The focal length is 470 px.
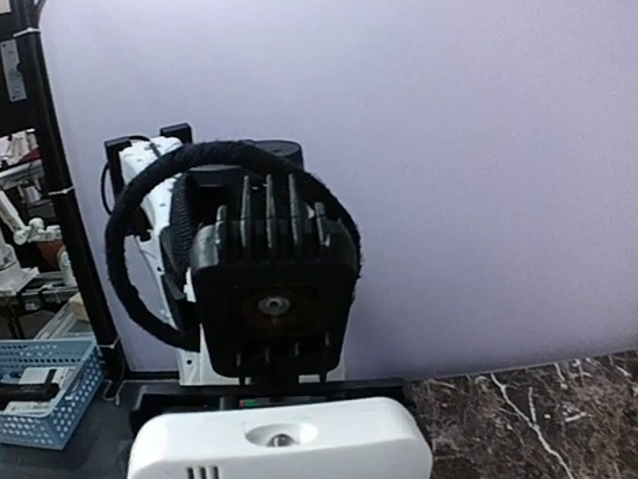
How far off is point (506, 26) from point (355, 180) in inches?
12.22

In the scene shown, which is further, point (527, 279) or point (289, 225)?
point (527, 279)

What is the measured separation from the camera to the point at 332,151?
0.635 m

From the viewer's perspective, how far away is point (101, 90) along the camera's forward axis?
0.597 metres

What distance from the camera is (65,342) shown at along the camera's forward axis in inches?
29.50

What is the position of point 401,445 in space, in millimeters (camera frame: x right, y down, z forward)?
(15, 35, 74)

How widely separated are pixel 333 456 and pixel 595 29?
0.730m

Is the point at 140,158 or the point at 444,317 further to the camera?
the point at 444,317

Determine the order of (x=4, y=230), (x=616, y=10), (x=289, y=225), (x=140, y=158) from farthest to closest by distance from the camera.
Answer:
(x=4, y=230) → (x=616, y=10) → (x=140, y=158) → (x=289, y=225)

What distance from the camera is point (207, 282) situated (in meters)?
0.104

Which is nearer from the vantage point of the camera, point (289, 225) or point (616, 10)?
point (289, 225)

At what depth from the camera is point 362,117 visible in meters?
0.619

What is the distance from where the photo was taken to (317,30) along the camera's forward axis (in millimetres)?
576

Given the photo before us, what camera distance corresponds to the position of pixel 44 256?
1.227m

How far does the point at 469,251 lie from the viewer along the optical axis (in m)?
0.688

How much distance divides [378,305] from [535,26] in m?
0.480

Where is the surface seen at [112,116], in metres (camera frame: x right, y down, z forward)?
(-0.294, -0.182, 0.611)

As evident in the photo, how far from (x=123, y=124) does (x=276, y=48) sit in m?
0.243

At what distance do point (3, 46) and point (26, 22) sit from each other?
0.167 metres

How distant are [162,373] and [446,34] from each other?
0.717 metres

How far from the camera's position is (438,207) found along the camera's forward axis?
2.179 feet

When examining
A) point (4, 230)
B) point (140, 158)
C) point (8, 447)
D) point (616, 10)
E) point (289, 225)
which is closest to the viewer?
point (289, 225)

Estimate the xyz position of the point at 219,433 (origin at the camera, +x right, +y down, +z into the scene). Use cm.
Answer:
(-1.7, 3.3, 7.4)
